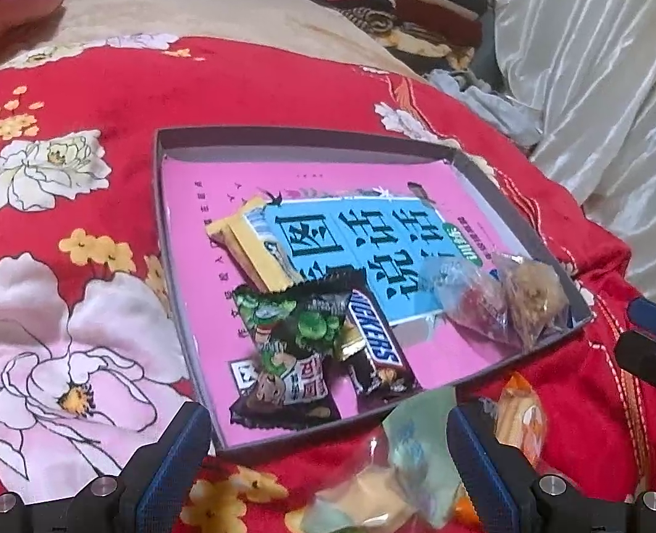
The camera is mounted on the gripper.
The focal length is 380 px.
(1) How far is the spot at (523, 468) from where the picture was taken?
(A) 7.4 cm (B) 4.5 cm
Solution: A
(2) Compute the depth of the spot at (503, 25) in camera coordinates.
(A) 146.8 cm (B) 382.8 cm (C) 237.1 cm
Solution: A
(3) How far is the spot at (241, 211) from me, looking through this camera?
(A) 13.9 cm (B) 8.9 cm (C) 21.9 cm (D) 34.5 cm
Solution: C
(4) Is the distance from the camera to the spot at (357, 64) smaller than the distance from the camera to the spot at (116, 436)?
(A) Yes (B) No
Solution: B
